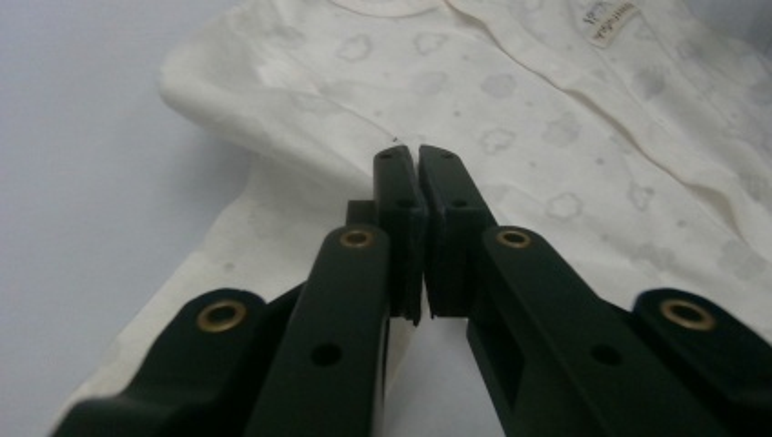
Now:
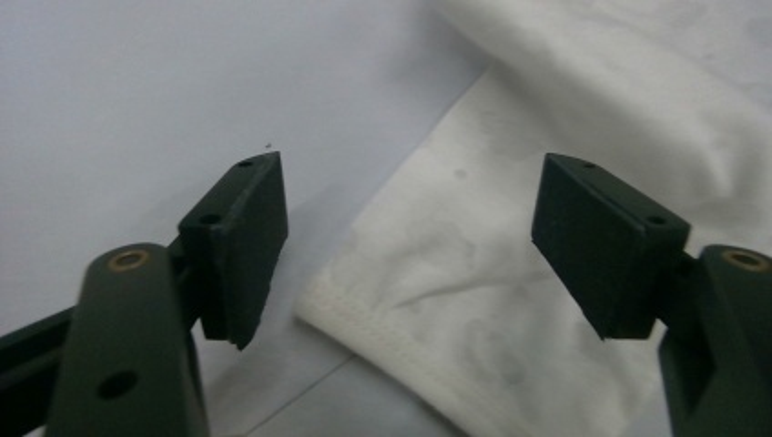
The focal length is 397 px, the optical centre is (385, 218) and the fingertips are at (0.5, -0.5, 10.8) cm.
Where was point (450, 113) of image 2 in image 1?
[222, 214]
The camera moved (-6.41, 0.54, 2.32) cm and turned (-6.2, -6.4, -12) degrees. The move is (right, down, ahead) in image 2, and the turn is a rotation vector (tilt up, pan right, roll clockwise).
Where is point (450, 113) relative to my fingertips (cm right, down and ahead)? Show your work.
Same point in image 1: (222, 214)
Lens distortion: small
Corrected for the turn = (222, 214) rotated by (6.2, 6.4, 12) degrees = (279, 144)
Shift in x = 279 - 450 = -171 px
Pixels from centre = 279 - 385 = -106 px
Depth = (focal length * move right - pixels from centre * move ahead) / shift = (397 * (-6.41) - (-106) * 2.32) / (-171) = (-2544.77 - (-245.92)) / (-171) = -2298.85 / (-171) = 13.4 cm
Right of the camera = (x - centre x) * depth / focal length = (450 - 385) * 13.4 / 397 = 2.2 cm
Down from the camera = (y - centre y) * depth / focal length = (113 - 218) * 13.4 / 397 = -3.5 cm
Offset = (right, down, depth) - fingertips = (2.2, -3.5, 13.4) - (0.5, -0.5, 10.8) = (1.7, -3.0, 2.6) cm
Would the fingertips close on that exact spot? no
